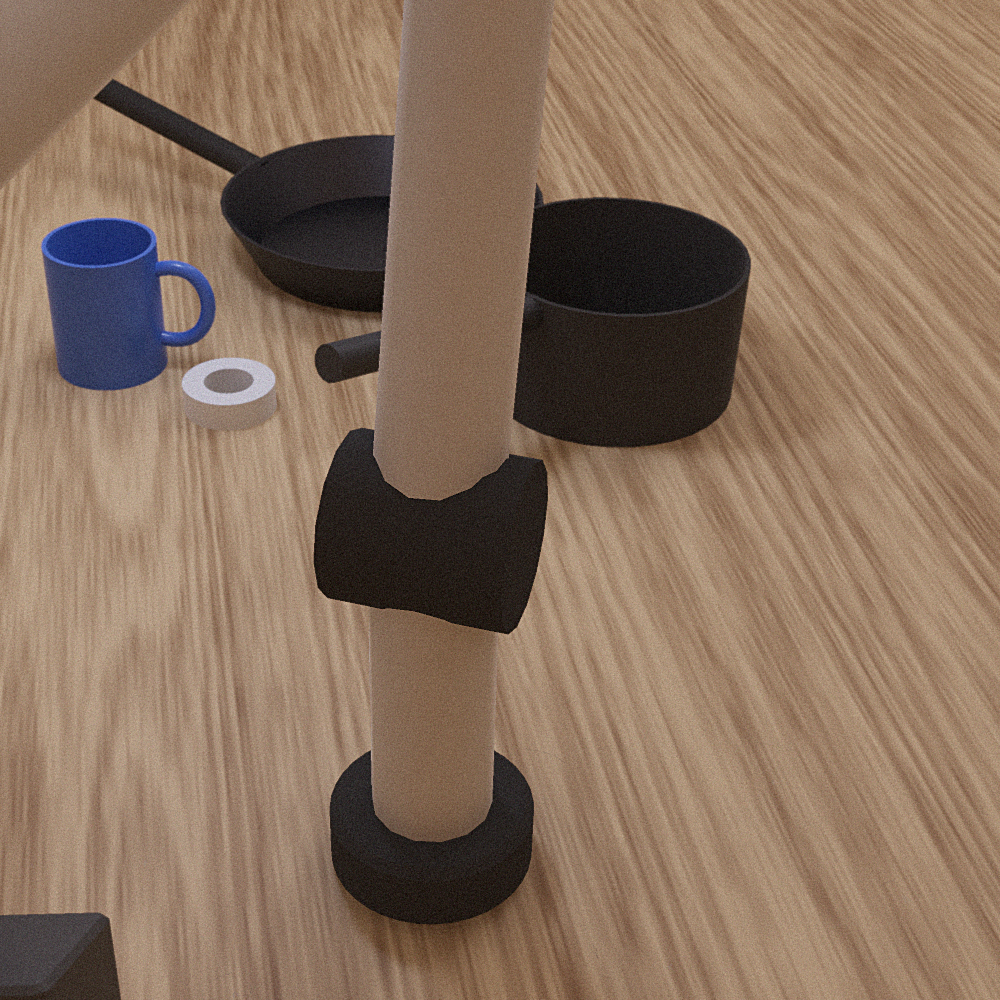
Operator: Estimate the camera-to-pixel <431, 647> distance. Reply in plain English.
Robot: It's 0.679 m away.
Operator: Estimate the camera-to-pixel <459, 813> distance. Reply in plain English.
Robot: It's 0.736 m away.
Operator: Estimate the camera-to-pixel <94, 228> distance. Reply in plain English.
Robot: It's 1.120 m away.
